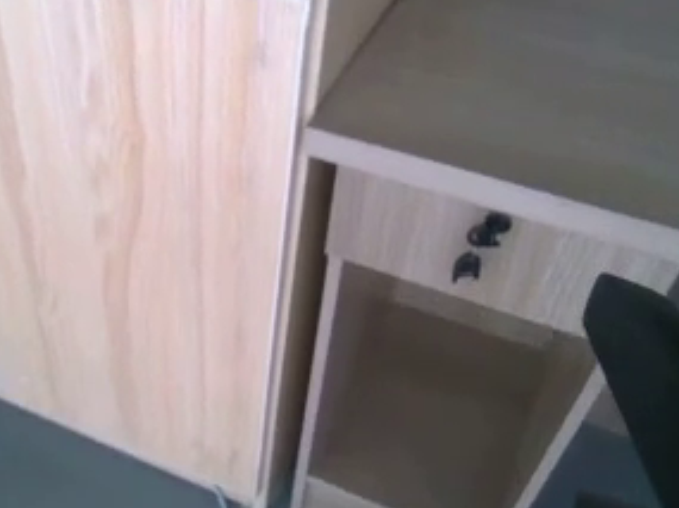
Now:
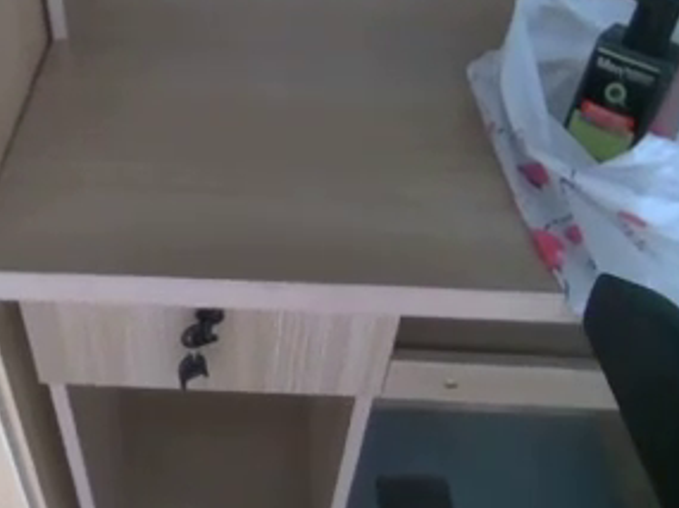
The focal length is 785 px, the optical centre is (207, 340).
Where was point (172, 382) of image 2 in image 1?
[442, 280]
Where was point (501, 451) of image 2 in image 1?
out of view
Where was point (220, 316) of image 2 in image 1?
[507, 225]
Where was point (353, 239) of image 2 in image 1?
[658, 189]
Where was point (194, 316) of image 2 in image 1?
[484, 217]
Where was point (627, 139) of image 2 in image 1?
out of view
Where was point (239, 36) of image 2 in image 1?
[590, 4]
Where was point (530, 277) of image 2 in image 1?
out of view
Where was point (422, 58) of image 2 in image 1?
out of view
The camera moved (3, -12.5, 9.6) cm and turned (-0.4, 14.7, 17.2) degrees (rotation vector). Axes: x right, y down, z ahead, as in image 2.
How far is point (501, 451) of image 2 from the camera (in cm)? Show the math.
In image 1: out of view, so can't triangulate
Estimated depth ≈ 122.6 cm
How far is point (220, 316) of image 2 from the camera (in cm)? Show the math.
In image 1: (507, 225)
Lens distortion: small
Without the rotation = (507, 225) rotated by (0.4, -14.7, -17.2) degrees = (251, 176)
Parallax in y = 176 − 316 = -140 px
Pixels from centre = 176 − 340 = -164 px
Depth = (focal length × move down − pixels from centre × move ahead) ÷ parallax = (785 × (-12.5) − (-164) × 9.6) ÷ (-140) = (-9812.5 − (-1574.4)) ÷ (-140) = -8238.1 ÷ (-140) = 58.8 cm
